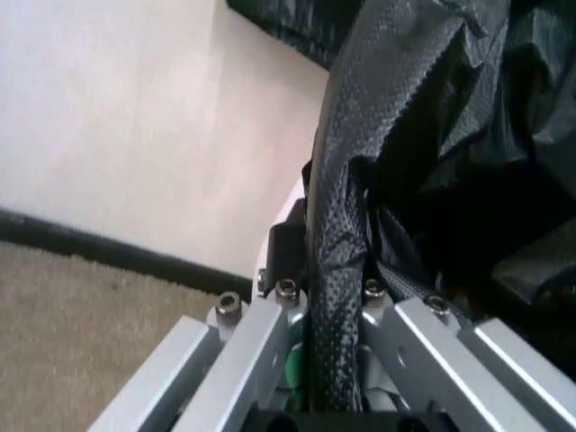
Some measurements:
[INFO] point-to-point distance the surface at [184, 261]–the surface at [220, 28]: 0.327 m.
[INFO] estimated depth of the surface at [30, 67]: 0.349 m.
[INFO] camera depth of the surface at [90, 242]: 0.500 m.
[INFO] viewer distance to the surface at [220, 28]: 0.344 m.
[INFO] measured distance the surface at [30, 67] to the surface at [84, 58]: 0.066 m.
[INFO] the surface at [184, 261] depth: 0.548 m.
